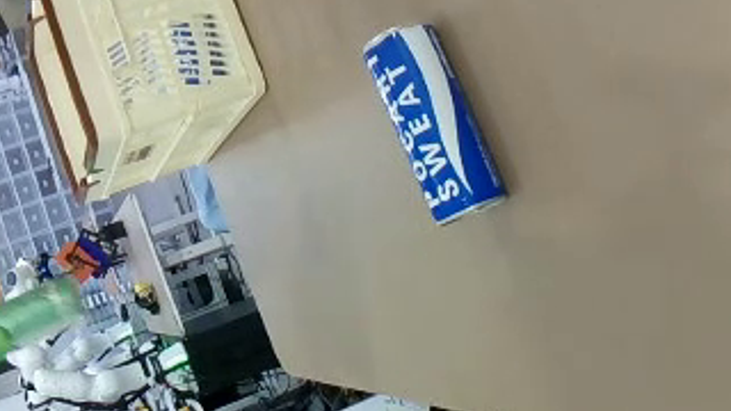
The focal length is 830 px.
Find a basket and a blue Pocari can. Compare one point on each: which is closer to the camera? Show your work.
Basket: pixel (149, 78), depth ≈ 79.8 cm
Blue Pocari can: pixel (423, 97), depth ≈ 51.0 cm
Compare the depths: 51.0 < 79.8
Closer to the camera: blue Pocari can
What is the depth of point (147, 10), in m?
0.79
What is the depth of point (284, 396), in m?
3.46
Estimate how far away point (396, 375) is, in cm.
82.2
